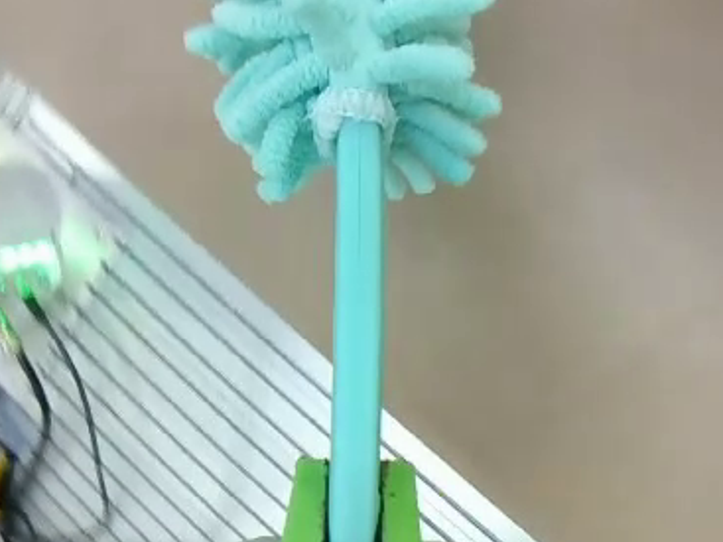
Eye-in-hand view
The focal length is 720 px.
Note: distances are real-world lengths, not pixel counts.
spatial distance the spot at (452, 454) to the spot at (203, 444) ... 26.9 cm
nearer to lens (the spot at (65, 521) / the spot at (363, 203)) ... The spot at (363, 203)
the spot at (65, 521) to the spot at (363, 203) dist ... 75.2 cm
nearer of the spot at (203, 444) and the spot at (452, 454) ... The spot at (452, 454)
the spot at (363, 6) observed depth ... 15.6 cm
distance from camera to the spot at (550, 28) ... 46.6 cm
